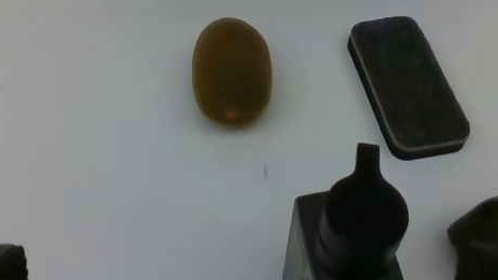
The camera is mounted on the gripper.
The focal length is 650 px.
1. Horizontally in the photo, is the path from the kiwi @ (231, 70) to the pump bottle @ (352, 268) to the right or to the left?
right
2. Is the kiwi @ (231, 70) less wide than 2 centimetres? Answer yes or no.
no
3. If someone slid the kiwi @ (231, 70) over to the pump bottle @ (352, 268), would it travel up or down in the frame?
down
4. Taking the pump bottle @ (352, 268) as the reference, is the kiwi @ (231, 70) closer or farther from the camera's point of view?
farther
